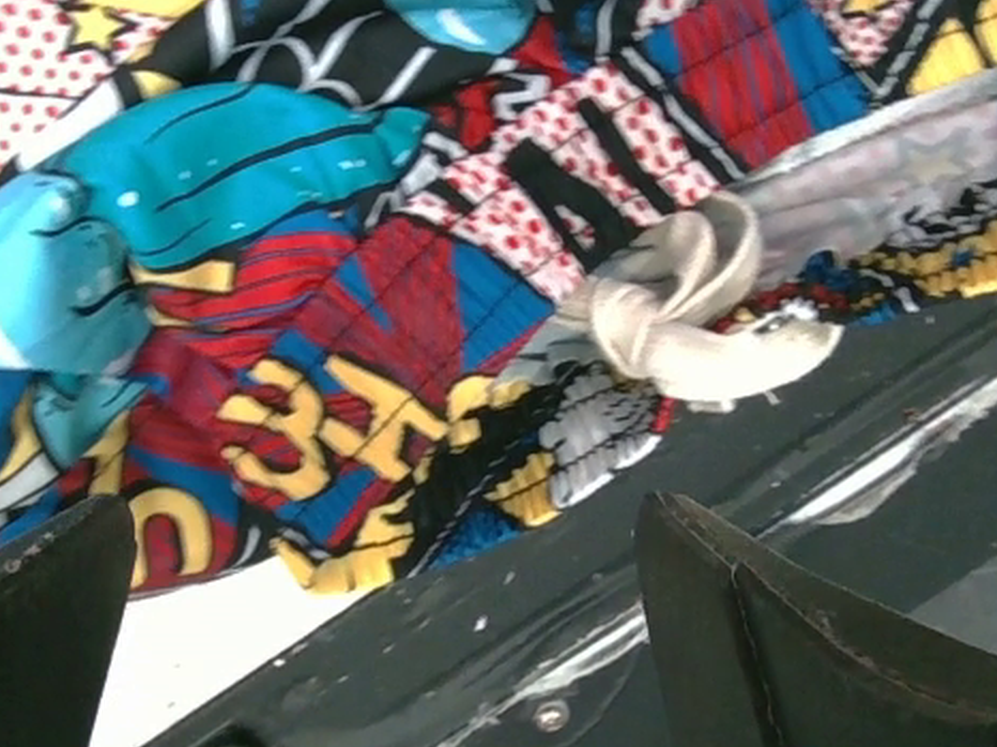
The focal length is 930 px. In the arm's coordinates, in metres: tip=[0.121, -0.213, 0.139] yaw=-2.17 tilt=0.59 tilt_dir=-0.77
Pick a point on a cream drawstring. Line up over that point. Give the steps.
Cream drawstring: pixel (675, 287)
Spot straight below the gripper: (372, 419)
Offset right in the picture ~ 0.071 m
Offset up in the picture ~ 0.024 m
Picture right, in the arm's axes = (cos(yaw), sin(yaw)) = (cos(-2.17), sin(-2.17)) = (-0.564, -0.826)
Picture up, in the arm's axes = (-sin(yaw), cos(yaw)) = (0.826, -0.564)
Move = offset right * picture right + offset up * picture up = 0.071 * (-0.564, -0.826) + 0.024 * (0.826, -0.564) = (-0.020, -0.072) m
Goal = tip + move = (0.121, -0.213) + (-0.020, -0.072) = (0.101, -0.285) m
Length of the move = sqrt((-0.020)**2 + (-0.072)**2) = 0.075 m
Lined up before moving (within 0.02 m)? 0.075 >= 0.02, so no
